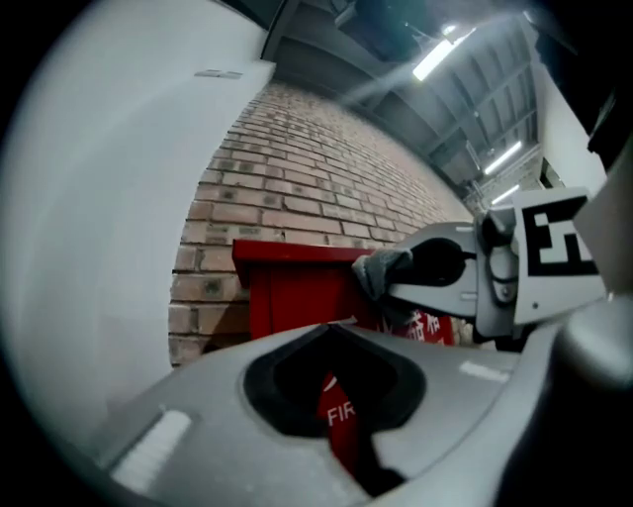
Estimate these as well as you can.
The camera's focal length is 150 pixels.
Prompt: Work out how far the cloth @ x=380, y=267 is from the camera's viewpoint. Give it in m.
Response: ~0.13 m

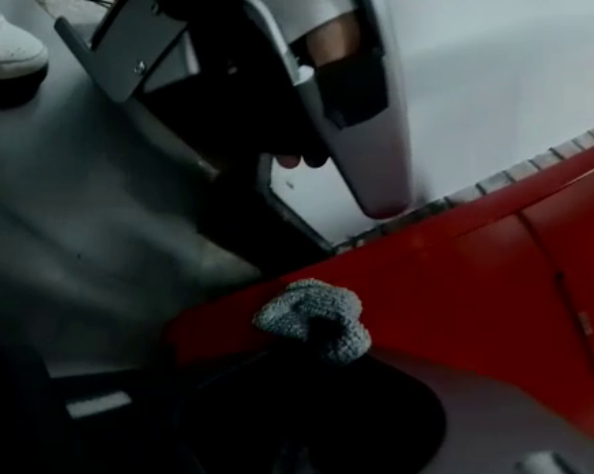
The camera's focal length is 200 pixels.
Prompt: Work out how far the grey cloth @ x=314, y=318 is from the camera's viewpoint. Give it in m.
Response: ~0.10 m

